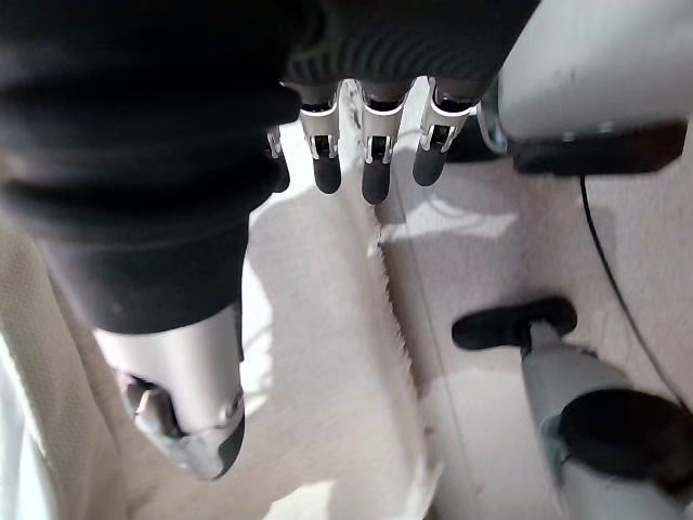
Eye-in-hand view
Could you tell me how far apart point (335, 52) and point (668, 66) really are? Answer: 67 mm
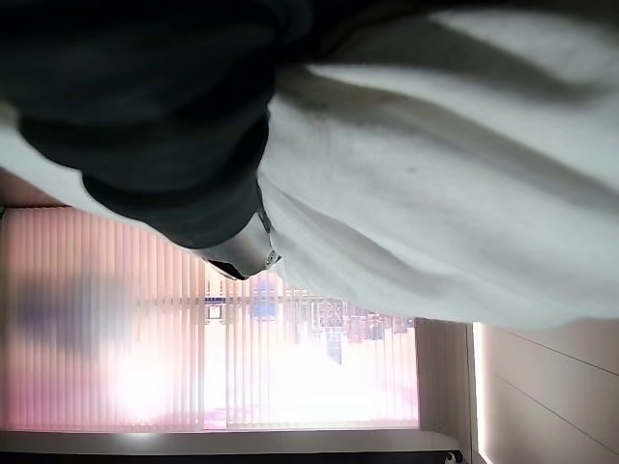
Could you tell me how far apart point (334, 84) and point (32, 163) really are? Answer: 129 mm
